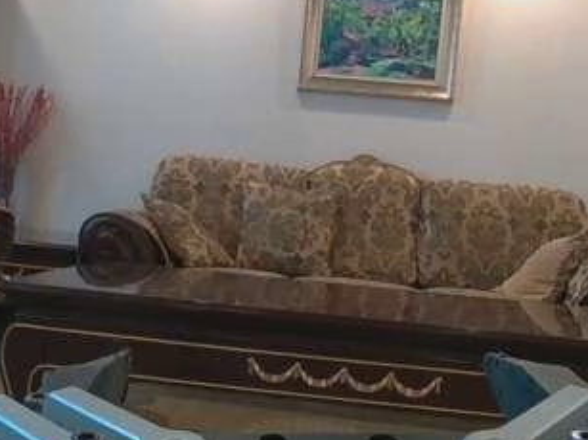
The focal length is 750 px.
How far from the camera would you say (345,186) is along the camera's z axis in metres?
3.614

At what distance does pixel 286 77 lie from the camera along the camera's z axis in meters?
3.911

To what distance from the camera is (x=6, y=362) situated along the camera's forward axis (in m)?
1.844

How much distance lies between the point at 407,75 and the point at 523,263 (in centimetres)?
112.6

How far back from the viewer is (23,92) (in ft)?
12.933

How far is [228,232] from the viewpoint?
3.564 meters

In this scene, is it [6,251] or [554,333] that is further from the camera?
[6,251]

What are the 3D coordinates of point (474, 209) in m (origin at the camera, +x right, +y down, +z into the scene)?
(0.836, -0.053, 3.533)

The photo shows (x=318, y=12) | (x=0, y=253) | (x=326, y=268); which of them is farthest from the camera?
(x=318, y=12)

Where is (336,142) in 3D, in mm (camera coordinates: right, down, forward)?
(213, -407, 3899)

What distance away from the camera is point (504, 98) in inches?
151.30

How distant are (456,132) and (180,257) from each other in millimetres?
1625

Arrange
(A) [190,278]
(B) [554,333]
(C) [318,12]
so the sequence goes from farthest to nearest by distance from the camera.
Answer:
(C) [318,12], (A) [190,278], (B) [554,333]

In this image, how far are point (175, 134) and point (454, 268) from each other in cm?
159.1

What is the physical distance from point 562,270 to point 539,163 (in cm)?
90.4

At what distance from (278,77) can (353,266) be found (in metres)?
1.101

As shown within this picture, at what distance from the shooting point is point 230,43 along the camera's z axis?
392.6cm

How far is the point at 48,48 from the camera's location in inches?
156.62

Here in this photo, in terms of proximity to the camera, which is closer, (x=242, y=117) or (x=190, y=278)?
(x=190, y=278)

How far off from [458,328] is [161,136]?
254.0cm

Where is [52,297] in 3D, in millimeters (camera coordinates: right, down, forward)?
(-587, 187, 1810)

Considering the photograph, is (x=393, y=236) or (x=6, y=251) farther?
(x=393, y=236)

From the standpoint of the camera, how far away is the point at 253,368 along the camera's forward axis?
1807 mm
